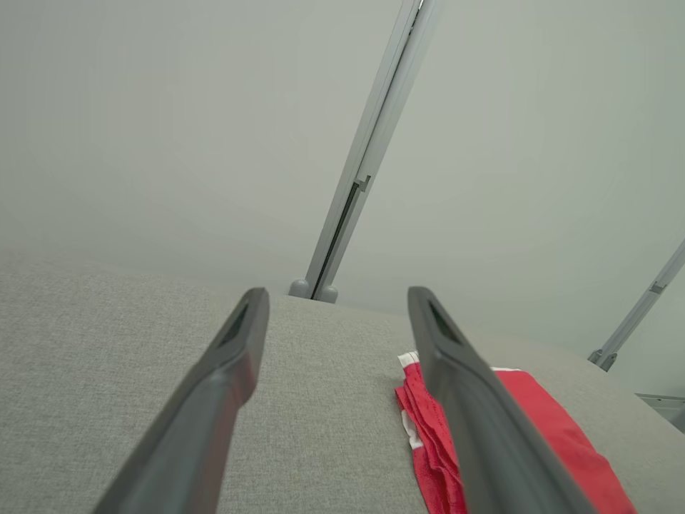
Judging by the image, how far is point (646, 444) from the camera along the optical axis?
0.40 m

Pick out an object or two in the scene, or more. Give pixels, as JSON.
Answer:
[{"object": "garment", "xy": [553, 435]}]

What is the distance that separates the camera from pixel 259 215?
0.70 metres

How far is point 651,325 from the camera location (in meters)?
1.12

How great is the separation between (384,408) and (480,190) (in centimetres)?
62.9

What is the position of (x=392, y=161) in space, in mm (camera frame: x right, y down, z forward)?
(102, -192, 717)

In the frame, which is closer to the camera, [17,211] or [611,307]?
[17,211]

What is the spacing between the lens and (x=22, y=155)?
0.56 metres

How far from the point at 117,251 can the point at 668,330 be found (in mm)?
1652

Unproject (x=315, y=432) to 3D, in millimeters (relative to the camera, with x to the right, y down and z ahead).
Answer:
(-20, 129, 250)

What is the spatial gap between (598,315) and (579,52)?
2.540 ft

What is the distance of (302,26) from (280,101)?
12.1 centimetres

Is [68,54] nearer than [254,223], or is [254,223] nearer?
[68,54]

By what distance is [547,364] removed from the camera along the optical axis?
53.2 centimetres

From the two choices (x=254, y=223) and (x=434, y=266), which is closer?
(x=254, y=223)

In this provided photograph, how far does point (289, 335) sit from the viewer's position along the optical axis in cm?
35.5

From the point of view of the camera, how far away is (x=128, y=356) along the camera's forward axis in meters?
0.26

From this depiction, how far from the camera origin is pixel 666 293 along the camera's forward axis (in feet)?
3.53
